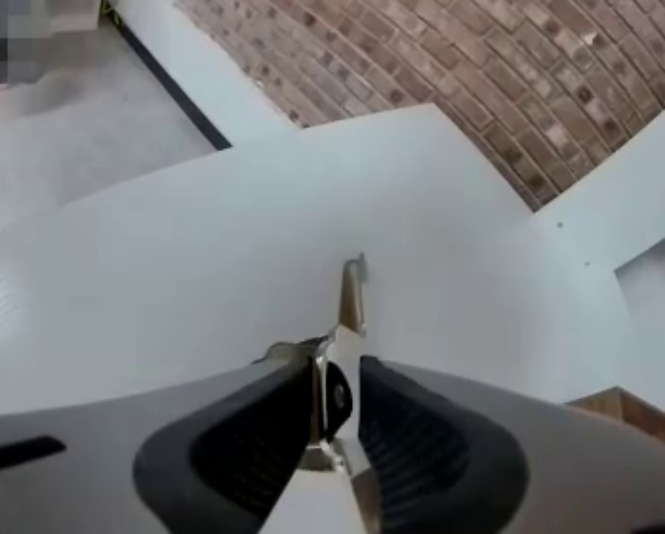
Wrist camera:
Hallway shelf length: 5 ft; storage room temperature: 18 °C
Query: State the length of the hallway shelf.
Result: 5 ft
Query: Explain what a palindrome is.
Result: A palindrome is a word or phrase that reads the same forwards and backwards, such as "level".
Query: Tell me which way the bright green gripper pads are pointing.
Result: The pads are black, not green; they point up the image.
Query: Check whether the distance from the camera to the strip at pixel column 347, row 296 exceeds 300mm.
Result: no
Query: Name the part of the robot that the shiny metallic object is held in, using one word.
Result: Gripper
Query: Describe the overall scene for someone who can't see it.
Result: A gripper with dark ribbed pads holds a shiny metallic object over a smooth white surface. Beyond the surface there is a brick-patterned area at the top and a grey floor at the upper left. A bit of brown wood shows at the lower right.
